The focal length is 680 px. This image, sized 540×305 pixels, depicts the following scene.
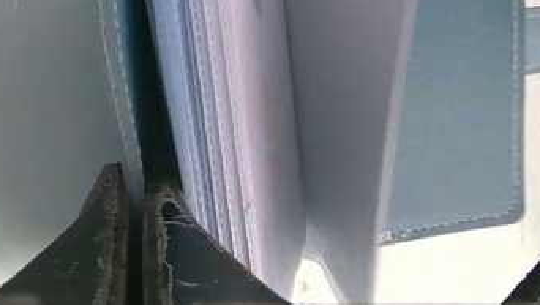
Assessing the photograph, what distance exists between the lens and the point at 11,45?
139mm

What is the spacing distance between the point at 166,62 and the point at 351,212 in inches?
2.86

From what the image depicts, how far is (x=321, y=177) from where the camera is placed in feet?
0.587

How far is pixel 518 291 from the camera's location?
35.4cm

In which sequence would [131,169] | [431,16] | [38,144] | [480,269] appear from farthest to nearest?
[480,269], [431,16], [38,144], [131,169]

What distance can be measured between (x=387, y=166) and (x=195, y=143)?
0.215 feet

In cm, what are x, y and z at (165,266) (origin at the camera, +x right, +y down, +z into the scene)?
(-1.4, 1.5, 8.9)

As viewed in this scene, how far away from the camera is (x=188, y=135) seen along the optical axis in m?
0.127

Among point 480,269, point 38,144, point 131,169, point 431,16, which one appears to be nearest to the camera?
point 131,169

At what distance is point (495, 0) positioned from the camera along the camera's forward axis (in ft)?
0.630

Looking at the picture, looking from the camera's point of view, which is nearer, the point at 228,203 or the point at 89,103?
the point at 228,203

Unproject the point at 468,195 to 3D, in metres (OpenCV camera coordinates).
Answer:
(0.054, 0.011, 0.205)

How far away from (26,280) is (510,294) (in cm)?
30.7

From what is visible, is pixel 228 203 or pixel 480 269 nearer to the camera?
pixel 228 203

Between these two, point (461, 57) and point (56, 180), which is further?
point (461, 57)

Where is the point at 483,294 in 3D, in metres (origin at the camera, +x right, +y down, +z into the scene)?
(0.091, 0.062, 0.325)

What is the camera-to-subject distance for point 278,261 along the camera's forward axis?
15.3 centimetres

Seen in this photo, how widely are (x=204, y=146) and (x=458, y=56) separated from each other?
3.65 inches

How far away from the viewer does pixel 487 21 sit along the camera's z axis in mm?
193

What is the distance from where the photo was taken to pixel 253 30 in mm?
140

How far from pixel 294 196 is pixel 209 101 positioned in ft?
0.168

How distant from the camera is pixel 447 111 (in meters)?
0.195
